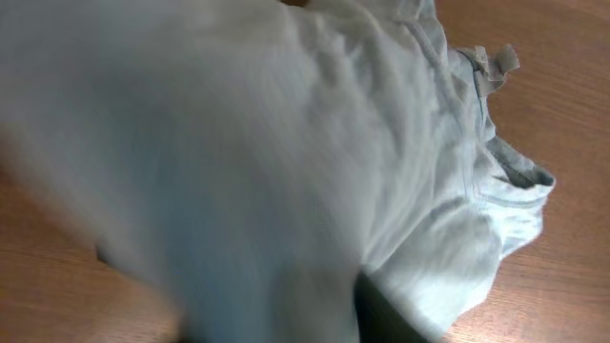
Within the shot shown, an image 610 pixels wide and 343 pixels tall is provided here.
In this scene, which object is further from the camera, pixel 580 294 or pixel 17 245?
pixel 580 294

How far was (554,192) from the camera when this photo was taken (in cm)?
29.9

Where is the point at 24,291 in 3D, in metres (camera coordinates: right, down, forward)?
(-0.236, 0.100, 0.256)

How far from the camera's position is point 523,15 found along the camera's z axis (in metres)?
0.289

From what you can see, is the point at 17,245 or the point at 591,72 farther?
the point at 591,72

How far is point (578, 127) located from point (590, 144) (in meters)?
0.022

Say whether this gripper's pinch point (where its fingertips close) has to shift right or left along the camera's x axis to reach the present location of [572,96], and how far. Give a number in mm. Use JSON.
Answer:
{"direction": "right", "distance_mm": 259}

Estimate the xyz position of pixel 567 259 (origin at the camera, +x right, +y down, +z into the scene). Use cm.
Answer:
(25.9, 8.7, 30.3)

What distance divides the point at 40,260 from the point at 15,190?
0.062 m

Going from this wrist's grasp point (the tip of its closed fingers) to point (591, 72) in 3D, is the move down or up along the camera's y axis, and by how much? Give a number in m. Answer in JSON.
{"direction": "up", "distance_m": 0.130}

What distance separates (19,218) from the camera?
25.4cm

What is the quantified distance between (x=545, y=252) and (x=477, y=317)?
93mm

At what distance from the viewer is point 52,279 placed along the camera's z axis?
0.847 feet

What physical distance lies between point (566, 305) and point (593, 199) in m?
0.109

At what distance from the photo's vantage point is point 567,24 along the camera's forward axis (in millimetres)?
294

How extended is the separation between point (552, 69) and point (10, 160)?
0.488 meters

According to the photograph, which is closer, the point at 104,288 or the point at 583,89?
the point at 104,288

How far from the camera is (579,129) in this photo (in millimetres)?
299

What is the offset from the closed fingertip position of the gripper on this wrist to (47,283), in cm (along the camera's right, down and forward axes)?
(-21.7, 6.0, 16.3)

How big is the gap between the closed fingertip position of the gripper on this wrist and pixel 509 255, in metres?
0.286

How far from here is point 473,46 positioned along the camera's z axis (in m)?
0.285

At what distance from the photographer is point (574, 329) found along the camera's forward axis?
307 millimetres

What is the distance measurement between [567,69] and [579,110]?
0.041 metres

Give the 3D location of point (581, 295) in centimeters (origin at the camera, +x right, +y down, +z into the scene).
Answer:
(27.5, 12.4, 30.6)

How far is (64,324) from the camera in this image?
0.260 m
